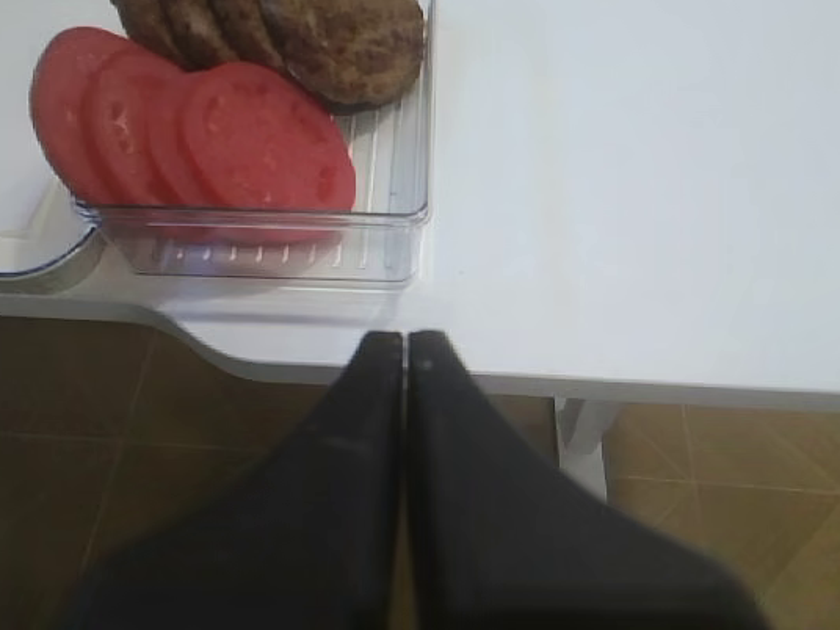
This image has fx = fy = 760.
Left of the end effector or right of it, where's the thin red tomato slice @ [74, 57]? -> left
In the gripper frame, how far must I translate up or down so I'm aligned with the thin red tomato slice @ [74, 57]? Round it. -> 2 centimetres up
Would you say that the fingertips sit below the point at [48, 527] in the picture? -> nope
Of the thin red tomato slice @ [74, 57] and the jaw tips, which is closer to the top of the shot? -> the thin red tomato slice @ [74, 57]
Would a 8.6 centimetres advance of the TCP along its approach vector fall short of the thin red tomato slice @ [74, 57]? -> yep
